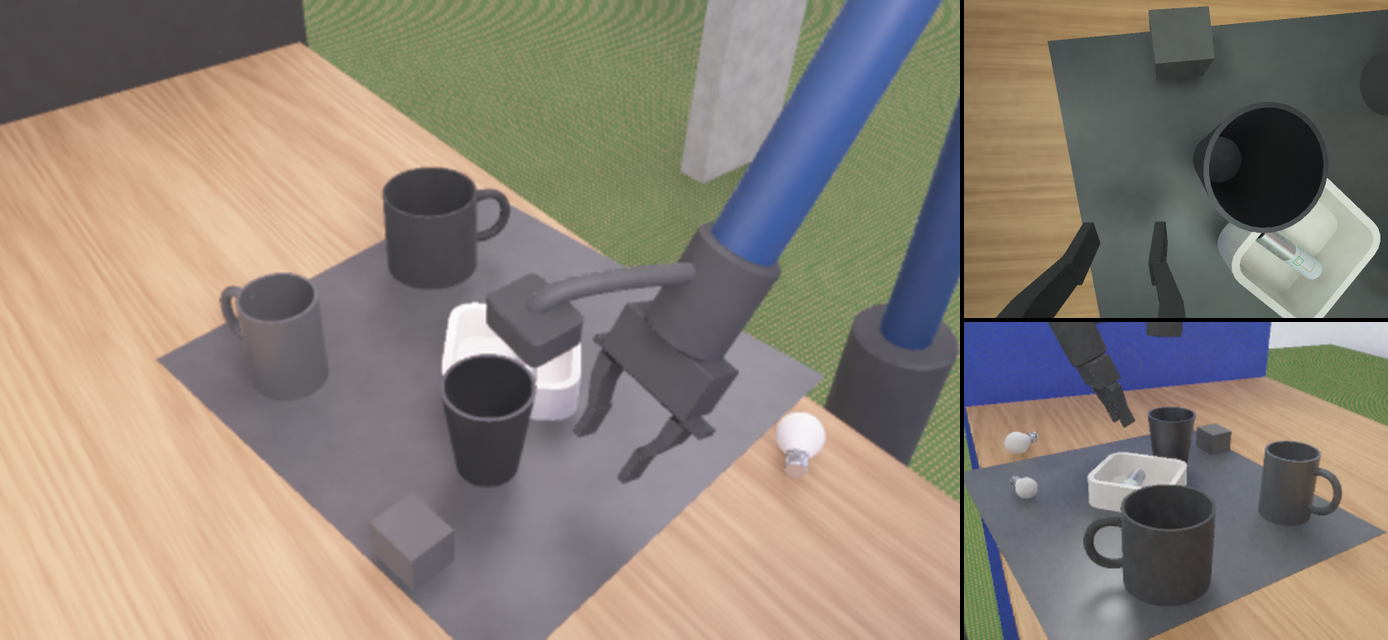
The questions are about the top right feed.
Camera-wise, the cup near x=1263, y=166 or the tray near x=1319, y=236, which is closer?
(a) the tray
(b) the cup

b

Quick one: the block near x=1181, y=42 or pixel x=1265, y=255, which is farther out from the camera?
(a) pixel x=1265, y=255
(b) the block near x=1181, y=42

a

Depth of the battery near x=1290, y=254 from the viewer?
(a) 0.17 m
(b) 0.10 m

a

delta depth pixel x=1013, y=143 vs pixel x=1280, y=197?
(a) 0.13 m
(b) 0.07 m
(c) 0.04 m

c

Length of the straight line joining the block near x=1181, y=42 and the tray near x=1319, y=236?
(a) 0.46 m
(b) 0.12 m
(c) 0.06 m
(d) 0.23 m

d

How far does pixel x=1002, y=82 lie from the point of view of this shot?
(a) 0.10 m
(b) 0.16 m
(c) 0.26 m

b

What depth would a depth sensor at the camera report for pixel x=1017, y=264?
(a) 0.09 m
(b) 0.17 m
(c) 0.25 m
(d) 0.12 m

b

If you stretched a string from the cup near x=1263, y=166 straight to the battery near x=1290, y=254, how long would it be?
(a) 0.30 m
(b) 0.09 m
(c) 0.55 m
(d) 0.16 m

b

